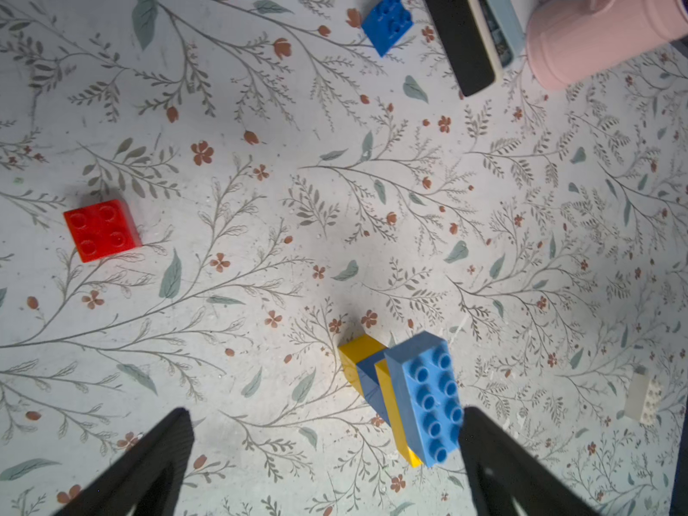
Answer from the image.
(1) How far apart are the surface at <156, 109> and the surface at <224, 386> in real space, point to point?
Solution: 205 mm
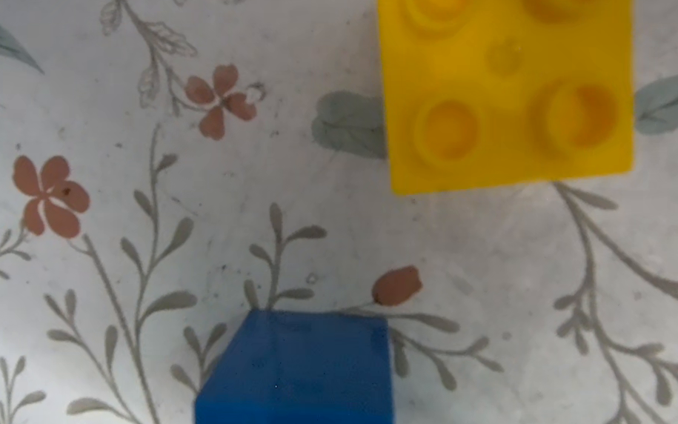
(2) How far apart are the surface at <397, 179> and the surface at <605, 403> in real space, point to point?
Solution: 77 mm
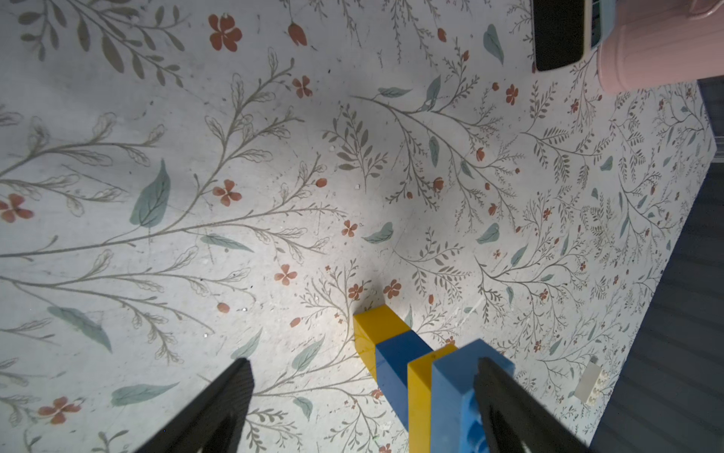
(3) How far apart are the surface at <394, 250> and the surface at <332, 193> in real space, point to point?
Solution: 72 mm
